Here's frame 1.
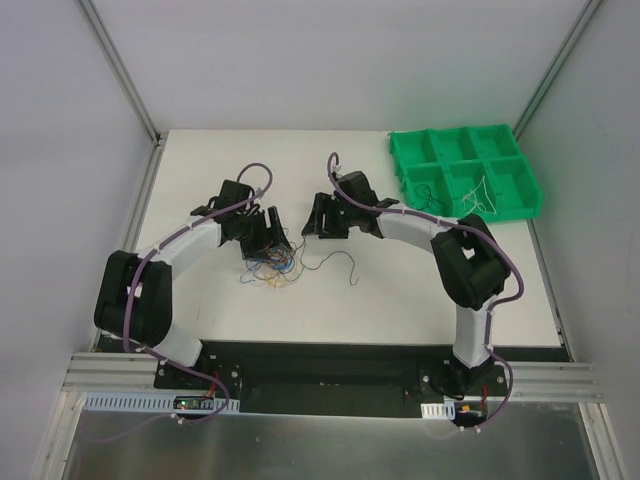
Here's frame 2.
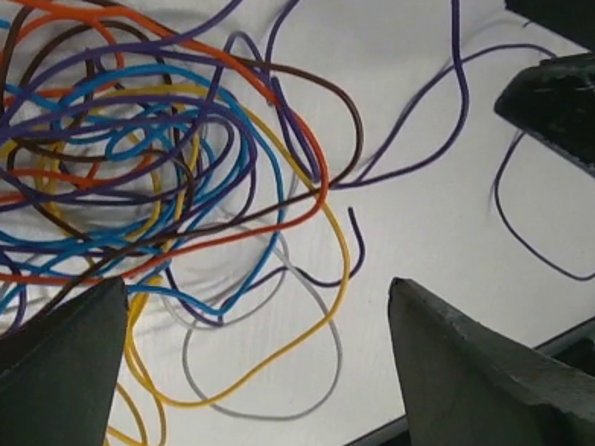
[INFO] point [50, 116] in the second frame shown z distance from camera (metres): 0.145
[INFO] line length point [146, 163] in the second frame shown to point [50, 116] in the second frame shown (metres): 0.034
